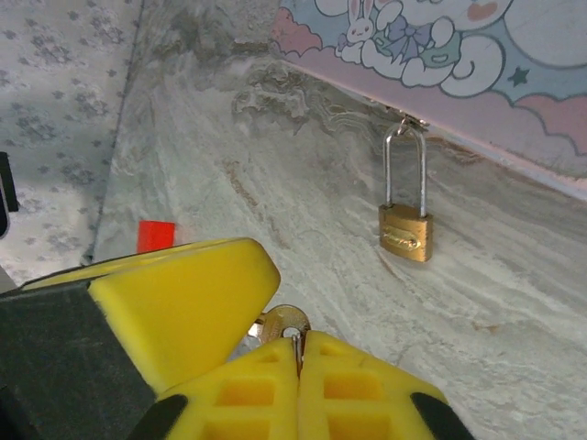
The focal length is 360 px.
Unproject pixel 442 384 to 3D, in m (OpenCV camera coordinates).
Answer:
(0.077, 0.086, 0.186)

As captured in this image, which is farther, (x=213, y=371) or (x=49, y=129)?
(x=49, y=129)

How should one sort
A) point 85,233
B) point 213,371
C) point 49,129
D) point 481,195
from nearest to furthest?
1. point 213,371
2. point 481,195
3. point 49,129
4. point 85,233

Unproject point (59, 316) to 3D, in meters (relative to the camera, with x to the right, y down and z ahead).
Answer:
(-0.050, 0.020, 0.075)

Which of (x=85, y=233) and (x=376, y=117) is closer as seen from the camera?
(x=376, y=117)

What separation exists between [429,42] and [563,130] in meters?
0.057

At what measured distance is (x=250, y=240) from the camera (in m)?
0.093

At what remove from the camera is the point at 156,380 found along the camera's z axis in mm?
73

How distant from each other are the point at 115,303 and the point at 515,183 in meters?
0.178

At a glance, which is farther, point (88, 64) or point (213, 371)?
point (88, 64)

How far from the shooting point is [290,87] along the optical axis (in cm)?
29.1

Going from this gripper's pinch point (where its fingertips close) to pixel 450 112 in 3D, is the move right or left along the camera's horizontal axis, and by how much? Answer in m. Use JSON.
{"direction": "right", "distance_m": 0.053}

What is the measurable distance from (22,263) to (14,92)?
0.259 m

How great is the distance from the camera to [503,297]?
17.1 cm

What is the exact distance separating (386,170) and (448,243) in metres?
0.056

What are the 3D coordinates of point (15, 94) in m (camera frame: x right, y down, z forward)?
(-0.396, -0.178, 0.502)

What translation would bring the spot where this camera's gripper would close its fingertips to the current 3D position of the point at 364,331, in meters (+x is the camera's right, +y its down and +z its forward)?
(0.042, 0.033, 0.128)

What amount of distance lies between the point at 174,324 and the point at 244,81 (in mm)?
303

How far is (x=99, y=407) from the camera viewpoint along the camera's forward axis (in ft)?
0.247

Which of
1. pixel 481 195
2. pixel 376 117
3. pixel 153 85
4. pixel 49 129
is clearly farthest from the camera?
pixel 49 129

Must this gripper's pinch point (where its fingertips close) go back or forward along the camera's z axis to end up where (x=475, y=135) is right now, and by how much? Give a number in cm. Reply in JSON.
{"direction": "forward", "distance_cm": 2.3}

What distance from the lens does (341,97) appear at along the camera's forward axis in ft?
0.828

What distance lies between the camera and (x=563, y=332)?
154 mm

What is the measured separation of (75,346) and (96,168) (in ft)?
1.995

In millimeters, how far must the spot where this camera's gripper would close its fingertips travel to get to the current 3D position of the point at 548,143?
93

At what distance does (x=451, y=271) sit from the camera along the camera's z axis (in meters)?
0.189

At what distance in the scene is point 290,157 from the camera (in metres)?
0.283
